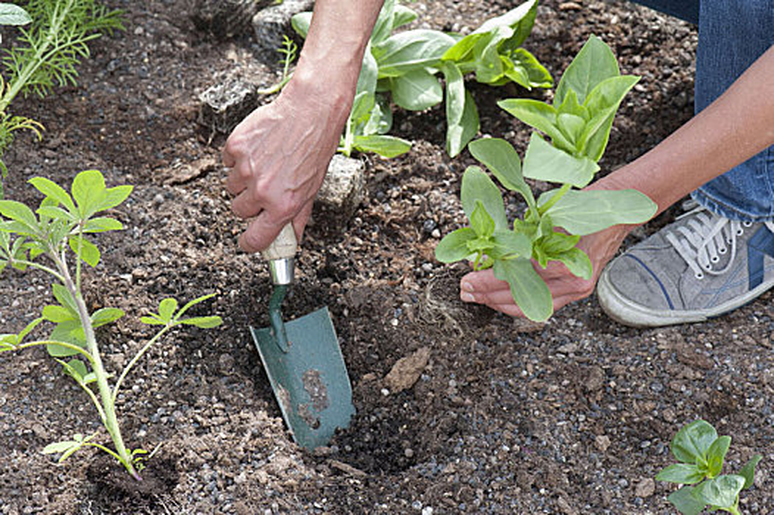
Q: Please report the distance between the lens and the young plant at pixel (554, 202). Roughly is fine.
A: 1.0 m
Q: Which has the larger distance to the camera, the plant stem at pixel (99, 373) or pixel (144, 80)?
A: Pixel (144, 80)
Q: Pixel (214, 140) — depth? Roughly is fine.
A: 1.3 m
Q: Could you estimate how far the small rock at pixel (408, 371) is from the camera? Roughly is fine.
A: 1.1 m
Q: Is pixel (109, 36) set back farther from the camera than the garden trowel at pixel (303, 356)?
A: Yes
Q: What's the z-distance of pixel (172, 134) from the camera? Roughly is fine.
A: 1.3 m
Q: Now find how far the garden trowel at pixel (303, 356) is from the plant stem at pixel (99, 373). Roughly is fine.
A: 0.2 m
